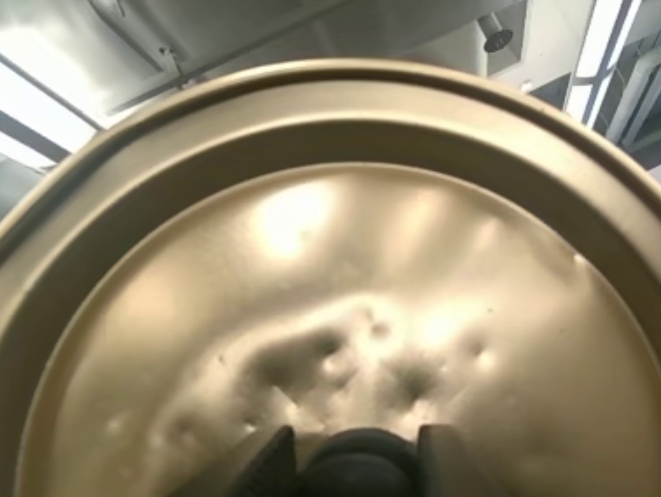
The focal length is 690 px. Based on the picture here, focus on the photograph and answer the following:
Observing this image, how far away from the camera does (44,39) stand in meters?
2.072

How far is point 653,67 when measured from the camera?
3.697 m

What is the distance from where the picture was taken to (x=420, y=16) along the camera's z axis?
2292 millimetres

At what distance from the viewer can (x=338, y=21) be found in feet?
7.343

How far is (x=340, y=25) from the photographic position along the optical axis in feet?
7.398

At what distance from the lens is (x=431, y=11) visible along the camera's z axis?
2.285m

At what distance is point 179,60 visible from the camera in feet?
7.344

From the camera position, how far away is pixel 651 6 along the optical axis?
312.8cm

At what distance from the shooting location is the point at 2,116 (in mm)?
1411
